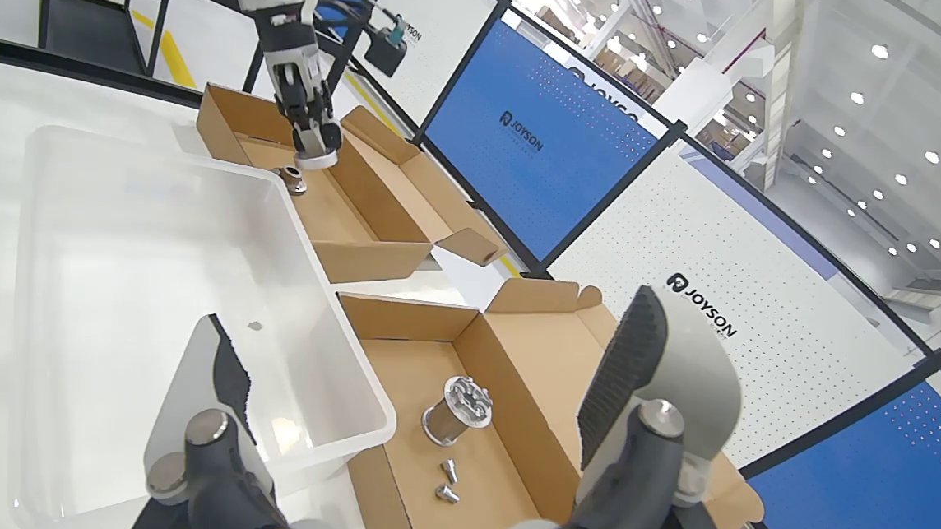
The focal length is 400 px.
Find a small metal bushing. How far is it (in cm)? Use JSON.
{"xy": [465, 407], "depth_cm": 36.4}
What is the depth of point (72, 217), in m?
0.33
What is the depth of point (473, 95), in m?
3.21
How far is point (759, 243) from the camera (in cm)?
170.0
